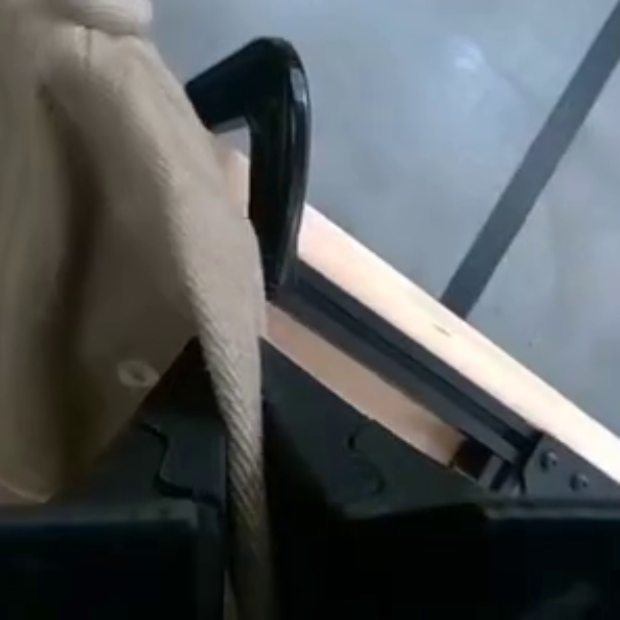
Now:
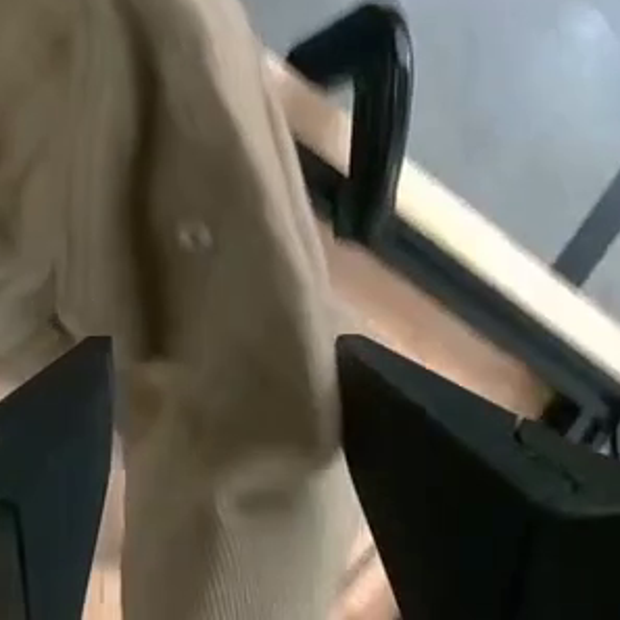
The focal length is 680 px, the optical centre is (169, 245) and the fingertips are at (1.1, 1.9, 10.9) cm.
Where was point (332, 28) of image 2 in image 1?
[227, 60]
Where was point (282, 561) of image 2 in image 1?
out of view
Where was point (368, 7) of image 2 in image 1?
[262, 42]
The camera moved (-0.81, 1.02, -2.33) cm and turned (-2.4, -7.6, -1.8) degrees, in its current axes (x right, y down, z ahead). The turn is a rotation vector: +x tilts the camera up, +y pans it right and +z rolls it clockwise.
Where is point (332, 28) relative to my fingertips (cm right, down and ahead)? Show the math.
Match in image 1: (227, 60)
Lens distortion: small
With the camera's turn undone = (227, 60) rotated by (2.4, 7.6, 1.8) degrees = (327, 28)
Disparity in x = 327 - 332 = -5 px, too small to triangulate
Estimated depth ≈ 28.8 cm
Right of the camera = (x - centre x) * depth / focal length = (332 - 169) * 28.8 / 680 = 6.9 cm
Down from the camera = (y - centre y) * depth / focal length = (28 - 245) * 28.8 / 680 = -9.2 cm
From the fingertips = (right, down, depth) - fingertips = (6.9, -9.2, 28.8) - (1.1, 1.9, 10.9) = (5.8, -11.1, 17.9) cm
Is that point where the fingertips would close? no
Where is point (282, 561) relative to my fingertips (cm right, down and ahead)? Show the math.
Match in image 1: out of view, so can't triangulate
Estimated depth ≈ 11.4 cm
Right of the camera = (x - centre x) * depth / focal length = (282 - 169) * 11.4 / 680 = 1.9 cm
Down from the camera = (y - centre y) * depth / focal length = (561 - 245) * 11.4 / 680 = 5.3 cm
From the fingertips = (right, down, depth) - fingertips = (1.9, 5.3, 11.4) - (1.1, 1.9, 10.9) = (0.8, 3.4, 0.5) cm
Is that point where the fingertips would close? no
